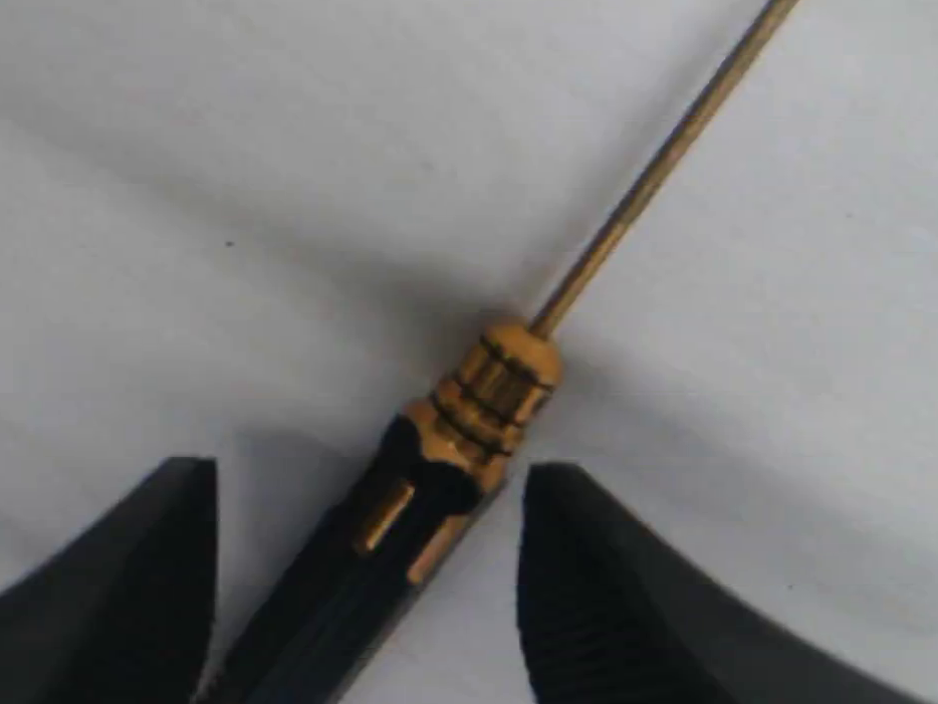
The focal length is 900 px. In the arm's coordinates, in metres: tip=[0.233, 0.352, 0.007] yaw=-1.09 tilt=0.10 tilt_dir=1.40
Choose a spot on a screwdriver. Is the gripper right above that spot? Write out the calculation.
Screwdriver: at (480, 403)
Where the gripper would land: (371, 507)
Gap right in the image ~ 0.015 m
Gap up in the image ~ 0.015 m
Image right, in the arm's axes = (cos(yaw), sin(yaw)) = (cos(-1.09), sin(-1.09)) = (0.462, -0.887)
Image up, in the arm's axes = (-sin(yaw), cos(yaw)) = (0.887, 0.462)
Move = gap right * image right + gap up * image up = 0.015 * (0.462, -0.887) + 0.015 * (0.887, 0.462) = (0.020, -0.006) m
Target = tip + move = (0.233, 0.352) + (0.020, -0.006) = (0.253, 0.346) m
Length of the move = sqrt(0.020**2 + (-0.006)**2) = 0.021 m
Lined up (within 0.02 m)? 0.021 >= 0.02, so no
